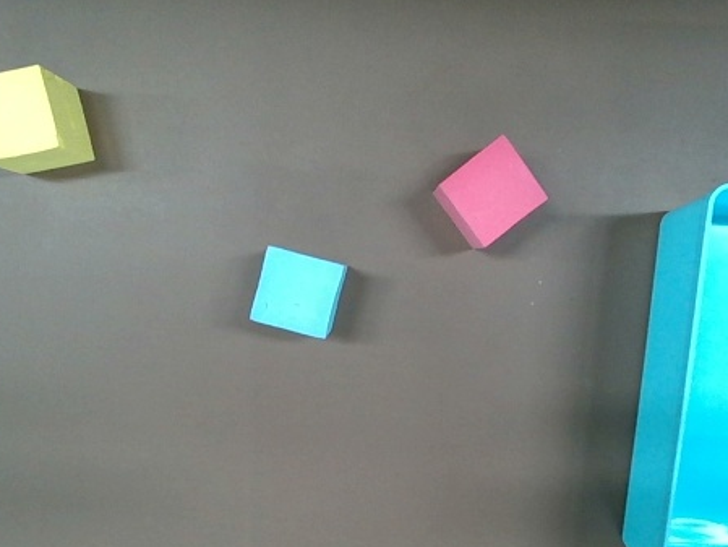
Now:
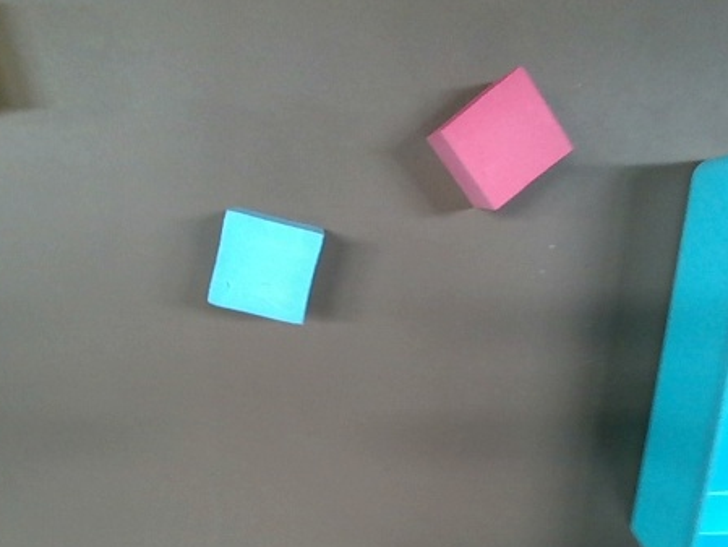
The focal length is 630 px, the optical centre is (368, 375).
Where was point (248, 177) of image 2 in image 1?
[288, 224]
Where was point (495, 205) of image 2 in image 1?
[484, 244]
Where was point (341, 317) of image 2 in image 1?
[360, 339]
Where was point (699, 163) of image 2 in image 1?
[665, 213]
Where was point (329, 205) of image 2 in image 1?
[353, 246]
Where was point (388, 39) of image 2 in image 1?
[402, 116]
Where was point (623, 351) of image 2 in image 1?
[607, 375]
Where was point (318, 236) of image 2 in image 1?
[341, 267]
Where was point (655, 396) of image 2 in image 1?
[638, 416]
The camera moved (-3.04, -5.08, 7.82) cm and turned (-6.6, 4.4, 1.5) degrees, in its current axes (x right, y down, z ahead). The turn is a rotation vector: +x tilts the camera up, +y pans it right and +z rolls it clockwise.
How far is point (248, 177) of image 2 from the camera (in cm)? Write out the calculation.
In image 1: (288, 224)
Lens distortion: small
Corrected for the turn = (288, 224) rotated by (6.6, -4.4, -1.5) degrees = (229, 145)
Parallax in y = 145 − 177 = -32 px
Pixels from centre = 145 − 375 = -230 px
Depth = (focal length × move down − pixels from centre × move ahead) / parallax = (630 × (-5.08) − (-230) × 7.82) / (-32) = (-3200.4 − (-1798.6)) / (-32) = -1401.8 / (-32) = 43.8 cm
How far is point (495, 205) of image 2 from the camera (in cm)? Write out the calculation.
In image 1: (484, 244)
Lens distortion: small
Corrected for the turn = (484, 244) rotated by (6.6, -4.4, -1.5) degrees = (433, 166)
Parallax in x = 433 − 495 = -62 px
Pixels from centre = 433 − 368 = 65 px
Depth = (focal length × move right − pixels from centre × move ahead) / parallax = (630 × (-3.04) − 65 × 7.82) / (-62) = (-1915.2 − 508.3) / (-62) = -2423.5 / (-62) = 39.1 cm
